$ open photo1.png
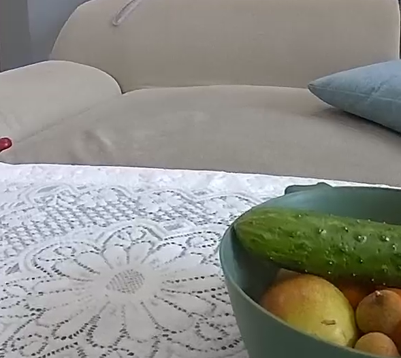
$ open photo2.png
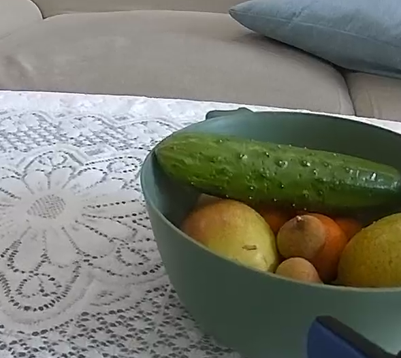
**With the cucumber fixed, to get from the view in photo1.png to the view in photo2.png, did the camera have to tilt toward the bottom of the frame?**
yes

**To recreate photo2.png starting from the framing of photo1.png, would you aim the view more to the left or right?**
right

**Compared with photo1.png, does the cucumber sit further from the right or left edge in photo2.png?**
right

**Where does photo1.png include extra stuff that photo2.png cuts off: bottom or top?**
top

